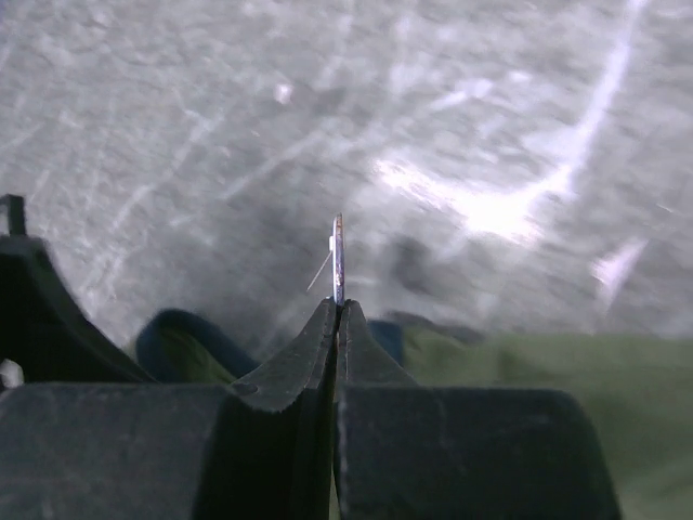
Figure out whether pixel 201,122 or pixel 561,154 is nearer the camera.

Pixel 561,154.

What depth does the camera see pixel 126,185 at? Report lengths in mm.

About 284 millimeters.

How much distance separates the camera from pixel 466,301? Report lengths in mm.

About 181 millimeters.

Need the closer of pixel 528,210 and pixel 290,49 to the camera.

Pixel 528,210.

